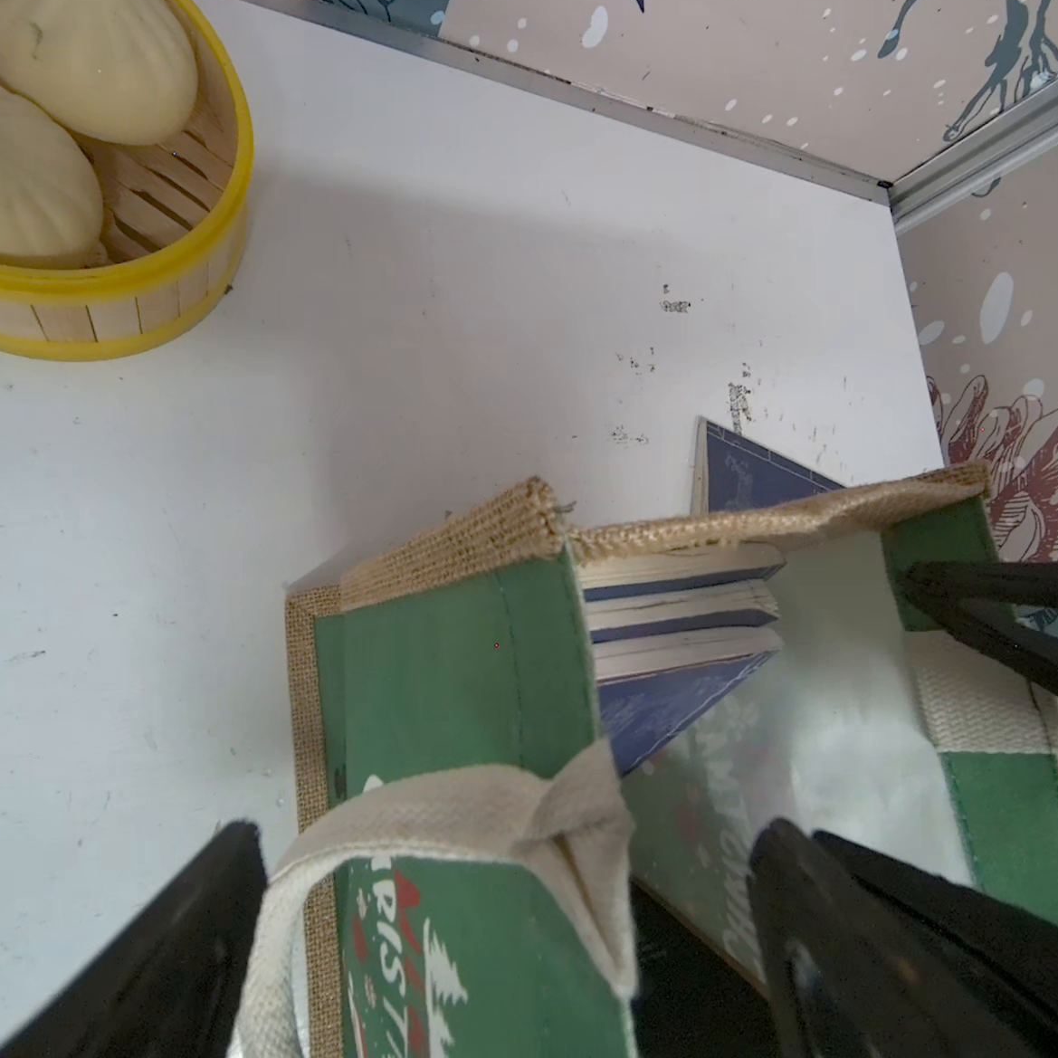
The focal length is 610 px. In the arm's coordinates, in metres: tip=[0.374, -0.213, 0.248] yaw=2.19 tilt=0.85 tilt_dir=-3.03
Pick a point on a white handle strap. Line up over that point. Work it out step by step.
White handle strap: at (467, 814)
Spot straight below the gripper: (432, 811)
Offset right in the image ≈ 0.005 m
Offset up in the image ≈ 0.000 m
Image right, in the arm's axes = (cos(yaw), sin(yaw)) = (cos(2.19), sin(2.19)) = (-0.580, 0.814)
Image up, in the arm's axes = (-sin(yaw), cos(yaw)) = (-0.814, -0.580)
Move = offset right × image right + offset up × image up = 0.005 × (-0.580, 0.814) + 0.000 × (-0.814, -0.580) = (-0.003, 0.004) m
New position = tip + move = (0.374, -0.213) + (-0.003, 0.004) = (0.371, -0.209) m
Distance to move = √((-0.003)² + 0.004²) = 0.005 m
Lined up already (within 0.02 m)? 0.005 < 0.02, so yes
